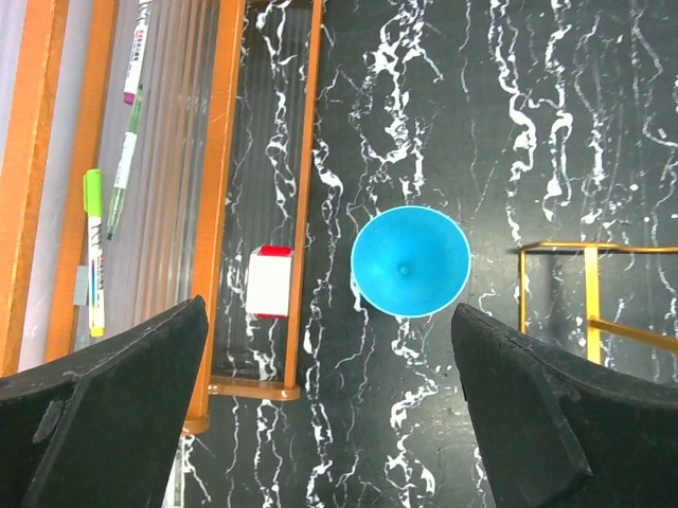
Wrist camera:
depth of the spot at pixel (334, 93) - 490 millimeters
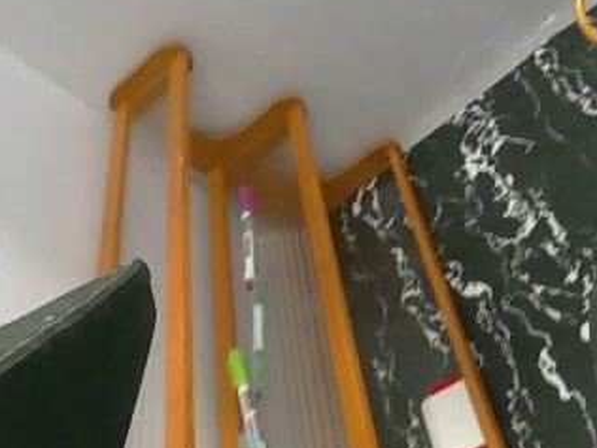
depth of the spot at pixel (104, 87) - 804 millimeters
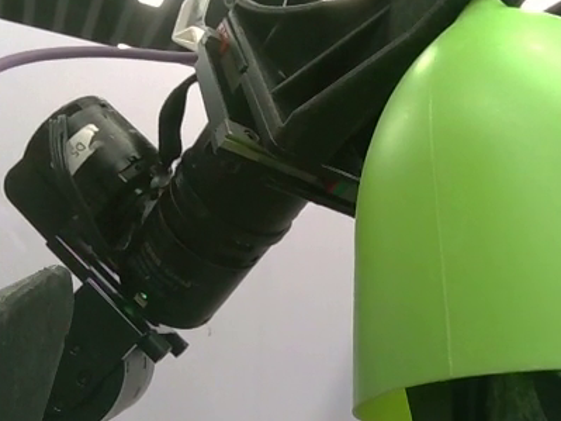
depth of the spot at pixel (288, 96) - 192 millimeters
